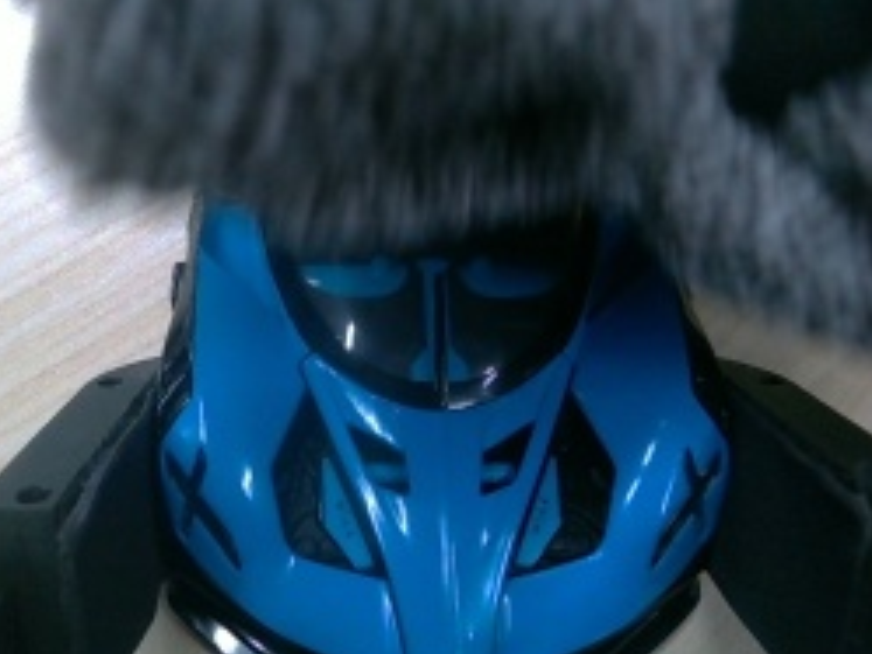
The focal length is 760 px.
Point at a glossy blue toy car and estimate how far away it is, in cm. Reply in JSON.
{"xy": [443, 456], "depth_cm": 7.6}
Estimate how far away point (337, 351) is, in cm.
8.0
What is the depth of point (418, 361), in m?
0.08
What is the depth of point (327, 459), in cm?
7.7
